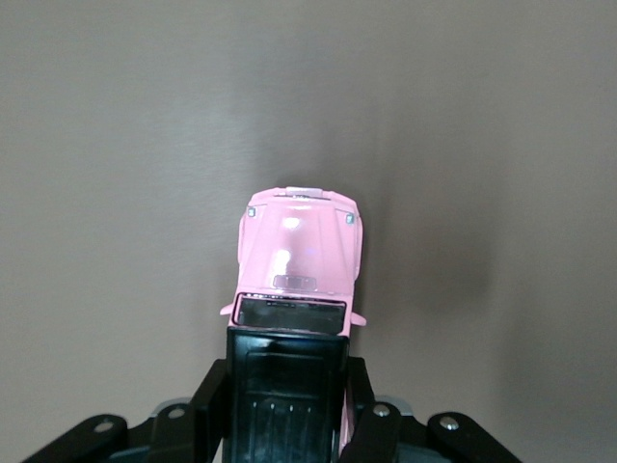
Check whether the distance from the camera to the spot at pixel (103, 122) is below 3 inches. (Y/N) N
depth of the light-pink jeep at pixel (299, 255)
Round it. 6 inches
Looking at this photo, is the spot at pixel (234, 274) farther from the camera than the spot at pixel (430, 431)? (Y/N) Y
